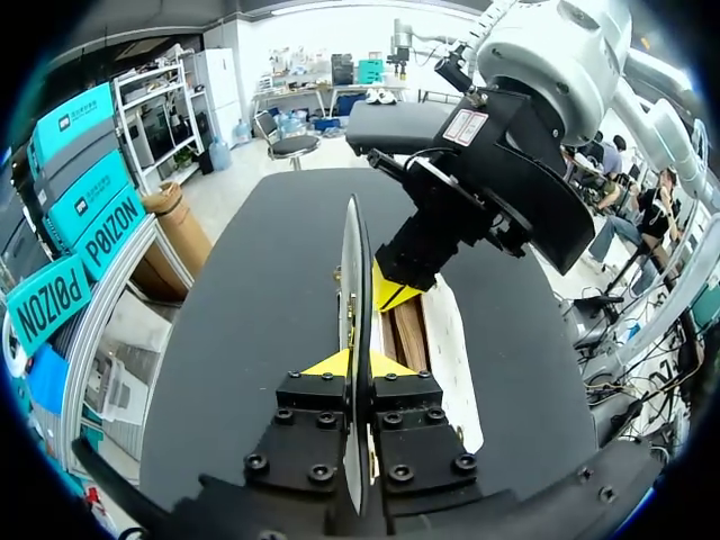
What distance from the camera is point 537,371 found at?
251 mm

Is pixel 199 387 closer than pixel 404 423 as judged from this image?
No

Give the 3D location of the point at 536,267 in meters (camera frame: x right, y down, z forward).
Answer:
(0.358, 0.000, 0.387)

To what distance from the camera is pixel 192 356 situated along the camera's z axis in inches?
11.12

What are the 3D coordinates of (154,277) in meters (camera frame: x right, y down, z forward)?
(-1.151, 0.056, 0.967)

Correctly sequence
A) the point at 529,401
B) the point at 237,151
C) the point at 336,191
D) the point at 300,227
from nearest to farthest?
the point at 529,401
the point at 300,227
the point at 336,191
the point at 237,151

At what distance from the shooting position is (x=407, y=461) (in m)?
0.048

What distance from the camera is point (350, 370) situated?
100 mm

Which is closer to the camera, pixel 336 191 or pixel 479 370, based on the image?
pixel 479 370

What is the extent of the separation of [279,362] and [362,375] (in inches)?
9.16

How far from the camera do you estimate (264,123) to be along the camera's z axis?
133.8 cm

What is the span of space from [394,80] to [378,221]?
4457 mm

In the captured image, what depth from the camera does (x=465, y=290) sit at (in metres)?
0.358

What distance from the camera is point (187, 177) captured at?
2.605 m

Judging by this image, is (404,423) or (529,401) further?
(529,401)

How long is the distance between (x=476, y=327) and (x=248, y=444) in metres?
0.349

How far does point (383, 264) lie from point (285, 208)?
432 millimetres

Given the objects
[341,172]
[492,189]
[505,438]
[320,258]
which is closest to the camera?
[492,189]

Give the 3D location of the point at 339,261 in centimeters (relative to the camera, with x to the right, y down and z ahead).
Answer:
(-3.5, -1.0, 40.8)

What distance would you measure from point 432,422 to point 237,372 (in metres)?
0.297

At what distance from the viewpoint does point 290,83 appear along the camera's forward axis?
3.662 m

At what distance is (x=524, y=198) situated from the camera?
75mm

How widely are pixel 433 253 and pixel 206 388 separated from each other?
1.093ft
